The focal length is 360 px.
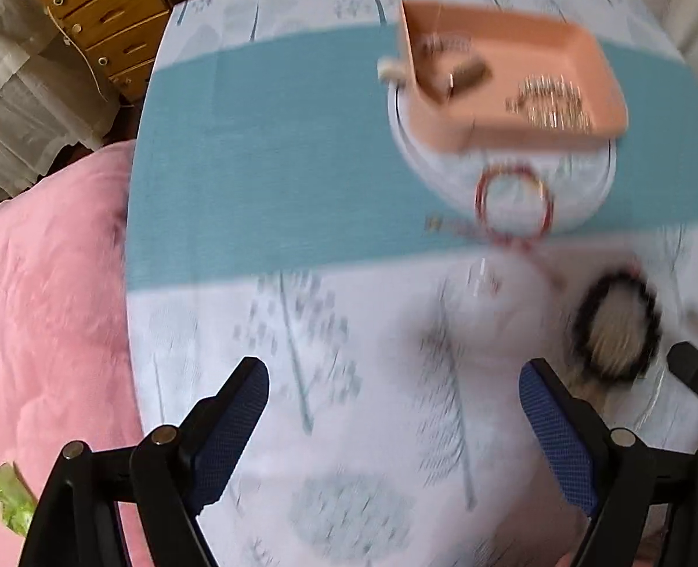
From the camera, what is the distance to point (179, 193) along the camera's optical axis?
0.842 ft

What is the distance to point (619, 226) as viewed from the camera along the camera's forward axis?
0.725ft

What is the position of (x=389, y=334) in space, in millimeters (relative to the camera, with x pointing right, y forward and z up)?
(26, 226, -33)

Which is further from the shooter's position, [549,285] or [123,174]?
[123,174]

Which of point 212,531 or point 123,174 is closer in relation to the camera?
point 212,531

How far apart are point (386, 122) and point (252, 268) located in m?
0.146

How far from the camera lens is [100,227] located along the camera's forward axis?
42.1 cm

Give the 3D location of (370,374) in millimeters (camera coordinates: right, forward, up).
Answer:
(13, 224, -58)

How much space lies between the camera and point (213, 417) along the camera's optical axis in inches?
3.31

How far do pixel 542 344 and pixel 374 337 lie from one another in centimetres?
11.5

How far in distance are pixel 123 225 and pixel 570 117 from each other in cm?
56.0

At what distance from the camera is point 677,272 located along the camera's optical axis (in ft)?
0.685

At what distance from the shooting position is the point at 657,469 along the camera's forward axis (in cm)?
5.1

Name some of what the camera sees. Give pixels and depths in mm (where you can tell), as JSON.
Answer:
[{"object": "pink quilt", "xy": [14, 310]}, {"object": "pink tray", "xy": [554, 37], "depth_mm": 227}, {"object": "black beaded bracelet", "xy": [614, 327]}, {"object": "green wrapper", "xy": [11, 498]}, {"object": "red cord bracelet", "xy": [514, 205]}, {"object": "white round dish", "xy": [583, 188], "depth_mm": 228}]

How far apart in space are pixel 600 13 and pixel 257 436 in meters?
0.566

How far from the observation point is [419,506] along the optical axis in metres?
0.207

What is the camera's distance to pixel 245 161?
0.255 meters

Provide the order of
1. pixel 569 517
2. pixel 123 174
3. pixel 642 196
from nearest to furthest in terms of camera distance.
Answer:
pixel 569 517 → pixel 642 196 → pixel 123 174
